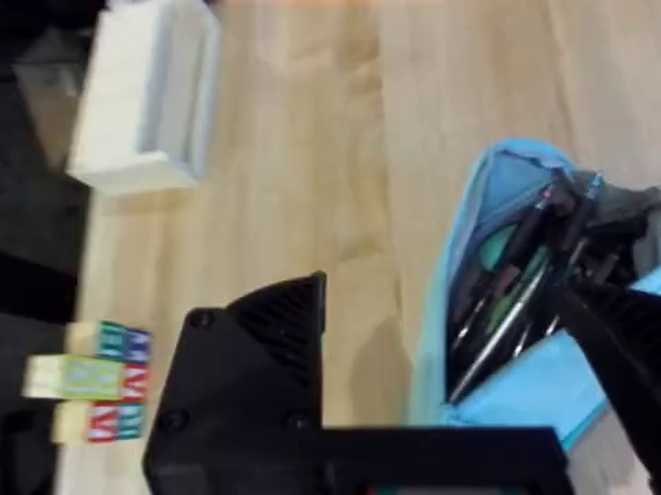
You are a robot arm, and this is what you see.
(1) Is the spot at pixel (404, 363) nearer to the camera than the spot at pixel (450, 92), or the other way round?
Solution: The spot at pixel (404, 363)
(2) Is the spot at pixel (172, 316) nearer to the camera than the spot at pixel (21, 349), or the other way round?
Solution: The spot at pixel (172, 316)
